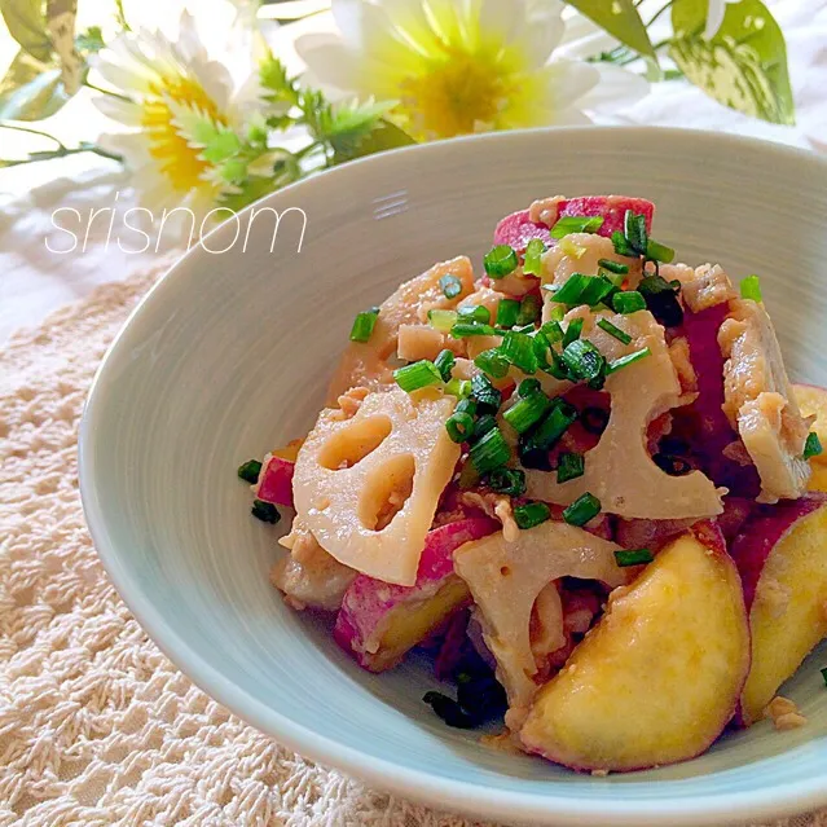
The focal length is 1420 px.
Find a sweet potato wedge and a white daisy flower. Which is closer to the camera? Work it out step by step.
Sweet potato wedge: at (651, 668), depth: about 23.9 cm
White daisy flower: at (172, 113), depth: about 37.0 cm
Depths: 23.9 < 37.0
Closer: sweet potato wedge
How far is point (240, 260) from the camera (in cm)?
31.0
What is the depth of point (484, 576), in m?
0.25
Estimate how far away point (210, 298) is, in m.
0.30
